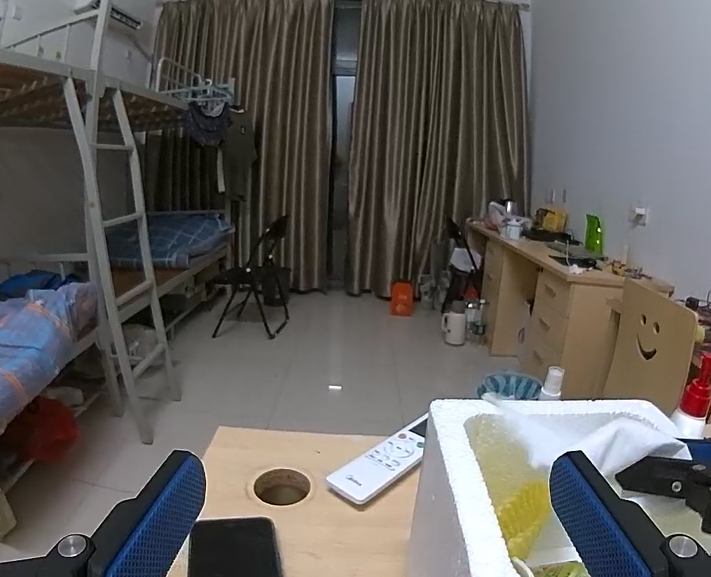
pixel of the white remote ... (380, 460)
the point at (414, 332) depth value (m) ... 2.88
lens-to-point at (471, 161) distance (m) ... 3.40
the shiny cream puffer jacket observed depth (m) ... shiny cream puffer jacket not visible
